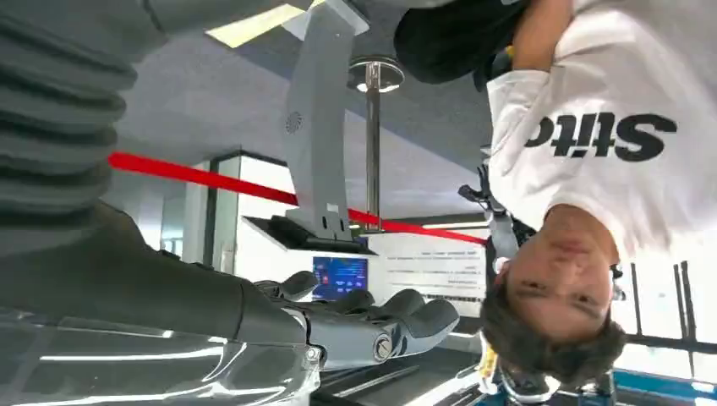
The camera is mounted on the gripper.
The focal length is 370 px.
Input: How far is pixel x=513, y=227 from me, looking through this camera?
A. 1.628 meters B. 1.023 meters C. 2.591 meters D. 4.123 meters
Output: A
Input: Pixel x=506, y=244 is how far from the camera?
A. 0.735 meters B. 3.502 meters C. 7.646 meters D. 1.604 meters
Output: D
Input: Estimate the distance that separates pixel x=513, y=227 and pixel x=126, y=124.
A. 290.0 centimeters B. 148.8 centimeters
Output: A
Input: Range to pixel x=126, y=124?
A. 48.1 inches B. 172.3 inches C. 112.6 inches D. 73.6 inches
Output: C
